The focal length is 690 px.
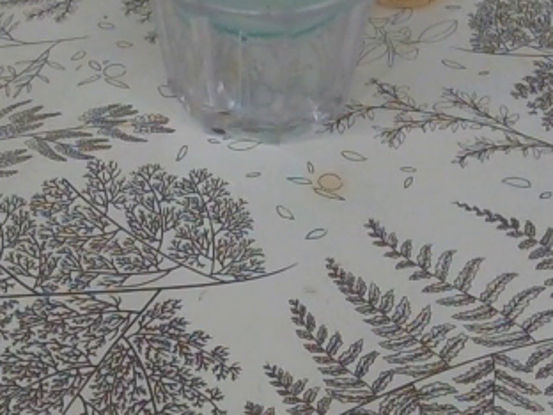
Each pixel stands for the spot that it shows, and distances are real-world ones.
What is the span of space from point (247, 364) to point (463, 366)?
0.182ft

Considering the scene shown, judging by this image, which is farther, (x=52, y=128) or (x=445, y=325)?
(x=52, y=128)

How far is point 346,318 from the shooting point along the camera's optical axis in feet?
0.62

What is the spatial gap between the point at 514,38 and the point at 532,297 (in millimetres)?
121

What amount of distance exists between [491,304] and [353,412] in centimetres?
5.2

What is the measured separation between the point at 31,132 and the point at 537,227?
0.544ft

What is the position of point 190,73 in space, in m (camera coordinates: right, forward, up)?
(-0.028, 0.222, 0.043)

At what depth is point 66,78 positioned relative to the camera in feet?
0.82

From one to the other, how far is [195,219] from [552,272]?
10.4 centimetres

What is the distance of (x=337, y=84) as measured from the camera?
227 mm

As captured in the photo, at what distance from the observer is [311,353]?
0.18 metres

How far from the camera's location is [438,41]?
0.27 meters

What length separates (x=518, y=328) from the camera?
19.1 cm

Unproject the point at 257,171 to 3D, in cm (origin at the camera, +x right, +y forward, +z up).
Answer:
(-0.6, 22.4, 1.2)

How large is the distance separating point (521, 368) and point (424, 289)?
3.2 centimetres

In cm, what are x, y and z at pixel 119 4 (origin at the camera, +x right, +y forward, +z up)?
(-6.5, 28.2, 8.4)

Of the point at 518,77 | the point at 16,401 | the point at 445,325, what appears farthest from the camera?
the point at 518,77

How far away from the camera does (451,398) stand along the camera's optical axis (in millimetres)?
177

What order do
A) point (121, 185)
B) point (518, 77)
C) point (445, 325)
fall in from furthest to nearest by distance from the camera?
point (518, 77), point (121, 185), point (445, 325)

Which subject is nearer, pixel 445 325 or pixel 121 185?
pixel 445 325

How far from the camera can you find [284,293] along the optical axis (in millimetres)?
194

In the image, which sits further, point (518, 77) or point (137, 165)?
point (518, 77)

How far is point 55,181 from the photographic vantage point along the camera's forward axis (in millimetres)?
217
